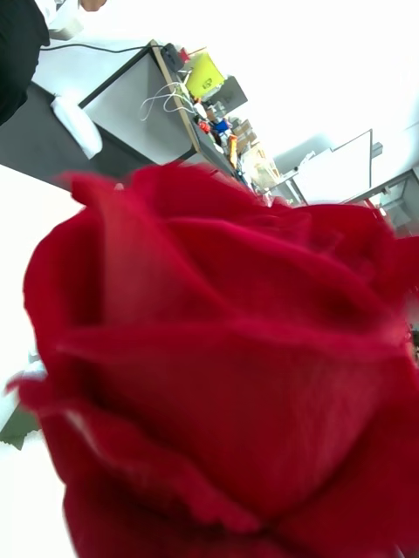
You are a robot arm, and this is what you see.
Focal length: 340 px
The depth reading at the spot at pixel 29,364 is 0.40m.
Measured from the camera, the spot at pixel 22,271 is 0.44m away.
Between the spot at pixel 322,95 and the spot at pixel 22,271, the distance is 3.02m.
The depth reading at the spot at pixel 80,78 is 2.02m.
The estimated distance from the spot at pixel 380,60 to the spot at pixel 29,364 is 3.27m.
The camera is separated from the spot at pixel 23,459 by 0.34m.
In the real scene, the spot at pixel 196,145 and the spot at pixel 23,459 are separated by 1.71m, point to point.
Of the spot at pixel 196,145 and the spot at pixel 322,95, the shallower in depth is the spot at pixel 196,145.
